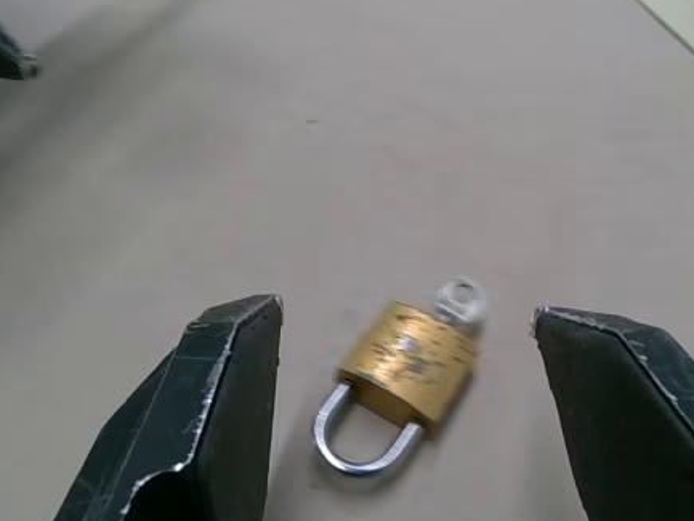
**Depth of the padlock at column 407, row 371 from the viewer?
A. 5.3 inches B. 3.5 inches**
A

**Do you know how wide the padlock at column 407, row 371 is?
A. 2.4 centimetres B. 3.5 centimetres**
A

